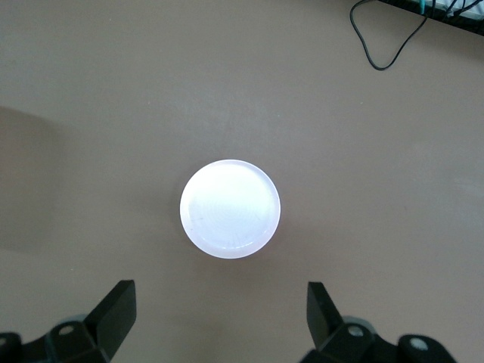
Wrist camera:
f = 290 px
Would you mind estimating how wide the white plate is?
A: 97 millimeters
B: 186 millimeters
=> B
